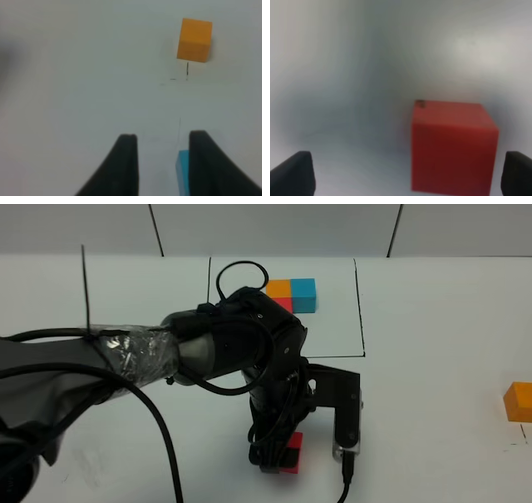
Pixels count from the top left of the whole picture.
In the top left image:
Checking alignment with the blue cube at x=183, y=174: does the arm go left or right?
Answer: right
Camera-to-blue cube at x=183, y=174 range?
Answer: 0.325m
